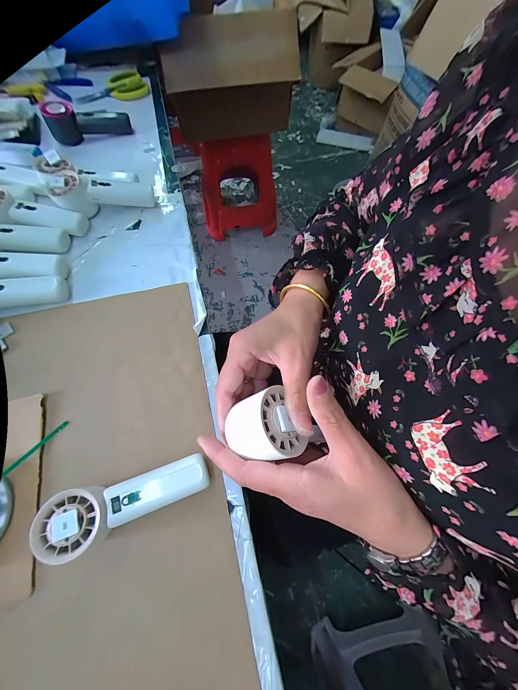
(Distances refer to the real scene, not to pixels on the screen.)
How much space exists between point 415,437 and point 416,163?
0.21 metres

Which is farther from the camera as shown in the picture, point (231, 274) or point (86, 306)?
point (231, 274)

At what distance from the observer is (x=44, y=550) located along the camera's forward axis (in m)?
0.23

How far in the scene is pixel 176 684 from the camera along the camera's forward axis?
229 mm

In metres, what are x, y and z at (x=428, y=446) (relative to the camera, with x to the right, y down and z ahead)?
(0.110, 0.066, 0.165)

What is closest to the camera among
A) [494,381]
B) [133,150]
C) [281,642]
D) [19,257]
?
[494,381]

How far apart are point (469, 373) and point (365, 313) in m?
0.09

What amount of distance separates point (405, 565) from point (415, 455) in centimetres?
8.0

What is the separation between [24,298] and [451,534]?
1.797 feet

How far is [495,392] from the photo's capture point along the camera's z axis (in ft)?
0.45

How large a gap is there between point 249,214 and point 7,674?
4.780 feet

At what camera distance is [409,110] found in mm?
1203

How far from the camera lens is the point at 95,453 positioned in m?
0.30

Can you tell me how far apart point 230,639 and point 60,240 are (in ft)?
1.86

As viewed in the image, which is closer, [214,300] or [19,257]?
[19,257]

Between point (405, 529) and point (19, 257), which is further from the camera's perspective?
point (19, 257)

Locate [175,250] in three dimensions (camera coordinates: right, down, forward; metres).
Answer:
(-0.141, -0.160, 0.428)

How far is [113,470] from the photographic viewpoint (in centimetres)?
29.6

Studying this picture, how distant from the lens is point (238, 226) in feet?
4.40

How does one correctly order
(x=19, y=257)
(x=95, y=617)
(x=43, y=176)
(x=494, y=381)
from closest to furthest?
(x=494, y=381) → (x=95, y=617) → (x=19, y=257) → (x=43, y=176)

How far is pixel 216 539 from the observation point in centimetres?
27.7

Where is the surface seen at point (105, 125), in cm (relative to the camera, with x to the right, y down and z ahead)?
(-32.9, -46.9, 54.0)

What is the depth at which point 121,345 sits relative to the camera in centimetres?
35.8
